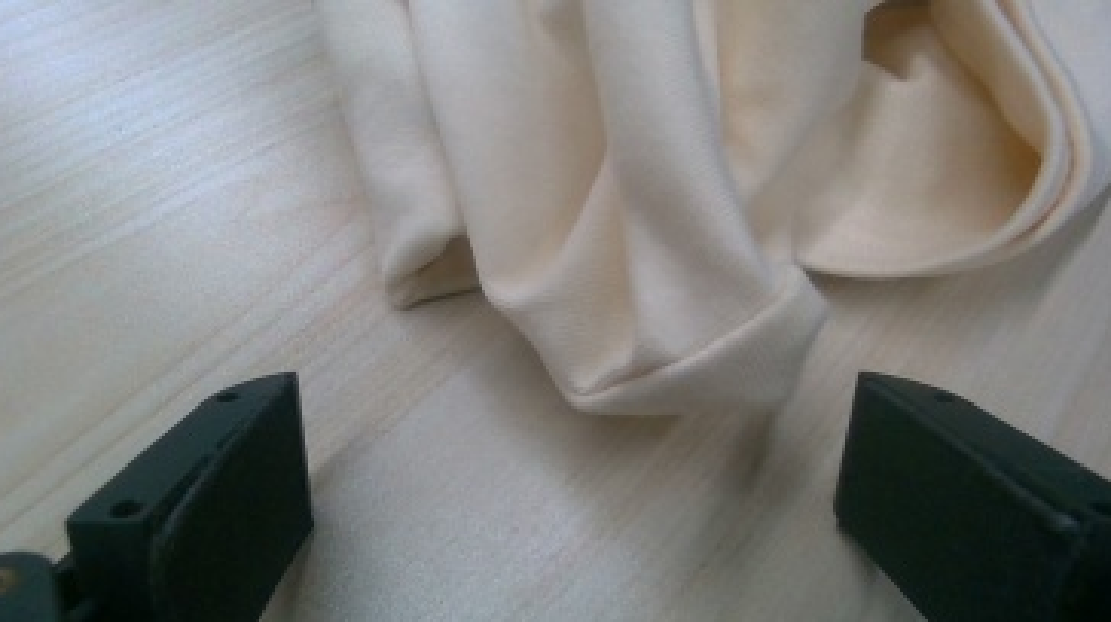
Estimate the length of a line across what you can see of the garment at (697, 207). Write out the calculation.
Physical size ≈ 12.5 cm
Edge pixels: (370, 207), (1078, 207)
Size in pixels = 1078 - 370 = 708 px
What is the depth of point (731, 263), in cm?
8.3
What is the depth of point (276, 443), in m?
0.080
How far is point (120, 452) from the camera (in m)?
0.105
